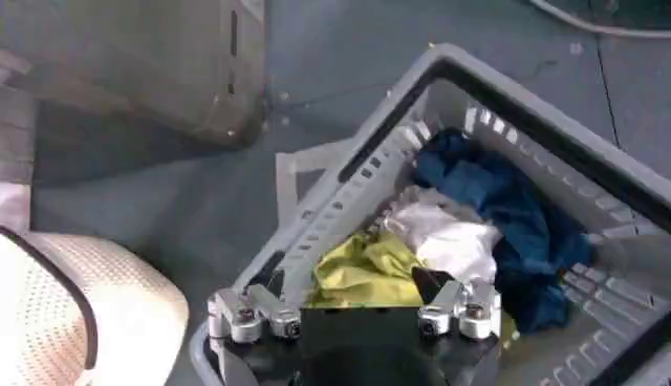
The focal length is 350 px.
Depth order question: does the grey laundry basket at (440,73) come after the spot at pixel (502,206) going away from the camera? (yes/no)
no
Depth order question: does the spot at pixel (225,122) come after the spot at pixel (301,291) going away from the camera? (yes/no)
yes
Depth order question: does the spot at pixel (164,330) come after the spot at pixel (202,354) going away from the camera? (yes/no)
yes
